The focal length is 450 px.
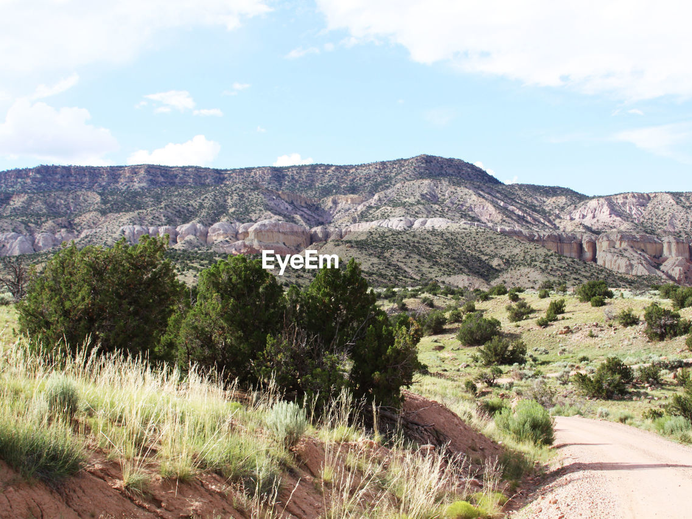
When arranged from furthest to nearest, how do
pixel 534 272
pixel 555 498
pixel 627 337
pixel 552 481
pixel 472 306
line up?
pixel 534 272 > pixel 472 306 > pixel 627 337 > pixel 552 481 > pixel 555 498

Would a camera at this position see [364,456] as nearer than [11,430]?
No

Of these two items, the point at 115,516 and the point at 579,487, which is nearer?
the point at 115,516

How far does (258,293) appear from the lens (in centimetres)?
801

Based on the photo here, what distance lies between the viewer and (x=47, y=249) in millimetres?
71928

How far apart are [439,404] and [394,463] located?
4.44 meters

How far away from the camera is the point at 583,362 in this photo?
22137 millimetres

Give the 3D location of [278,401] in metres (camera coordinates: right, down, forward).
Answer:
(-0.87, 1.84, 5.82)

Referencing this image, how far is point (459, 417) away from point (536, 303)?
27475 mm

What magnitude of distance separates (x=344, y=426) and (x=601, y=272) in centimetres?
7489

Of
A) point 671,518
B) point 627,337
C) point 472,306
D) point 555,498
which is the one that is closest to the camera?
point 671,518

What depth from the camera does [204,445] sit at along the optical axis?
407 centimetres

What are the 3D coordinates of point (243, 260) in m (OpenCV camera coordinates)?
(-1.84, 0.03, 8.16)

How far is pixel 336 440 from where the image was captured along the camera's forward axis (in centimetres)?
599

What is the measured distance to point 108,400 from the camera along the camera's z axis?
4.36 m

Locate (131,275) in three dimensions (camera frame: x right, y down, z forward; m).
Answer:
(-3.91, 0.29, 8.30)

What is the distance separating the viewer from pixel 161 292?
876 centimetres

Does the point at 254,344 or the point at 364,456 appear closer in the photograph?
the point at 364,456

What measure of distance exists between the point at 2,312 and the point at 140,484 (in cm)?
1752

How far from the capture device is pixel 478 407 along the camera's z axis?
13159 millimetres

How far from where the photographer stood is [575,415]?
15.5m

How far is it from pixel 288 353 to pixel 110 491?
3.81m

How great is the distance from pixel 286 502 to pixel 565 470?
238 inches
